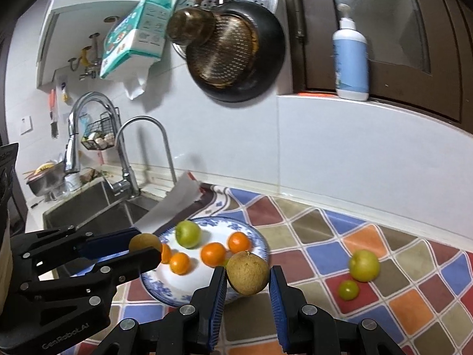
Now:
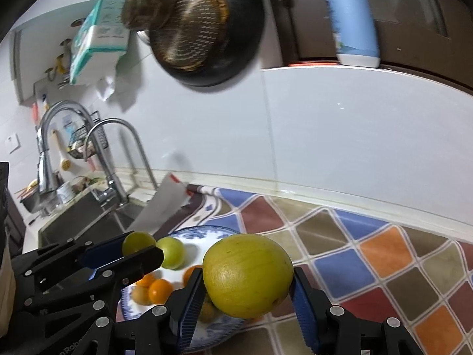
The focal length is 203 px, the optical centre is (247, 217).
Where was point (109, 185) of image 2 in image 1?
[124, 177]
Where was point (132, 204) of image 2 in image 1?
[144, 197]
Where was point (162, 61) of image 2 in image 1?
[195, 75]
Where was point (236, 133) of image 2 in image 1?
[250, 144]
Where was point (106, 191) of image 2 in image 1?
[120, 182]
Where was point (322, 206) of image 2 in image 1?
[314, 207]
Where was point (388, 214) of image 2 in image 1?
[367, 216]
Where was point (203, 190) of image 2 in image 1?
[215, 188]
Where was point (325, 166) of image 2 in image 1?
[318, 175]
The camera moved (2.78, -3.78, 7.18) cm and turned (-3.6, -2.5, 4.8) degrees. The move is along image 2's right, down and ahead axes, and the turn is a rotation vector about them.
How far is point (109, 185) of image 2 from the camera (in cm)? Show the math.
Same point in image 1: (124, 177)
Lens distortion: too large to triangulate
Depth by eye ≈ 51.3 cm
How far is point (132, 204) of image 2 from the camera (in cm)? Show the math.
Same point in image 1: (144, 197)
Lens distortion: too large to triangulate
Depth by eye ≈ 54.0 cm
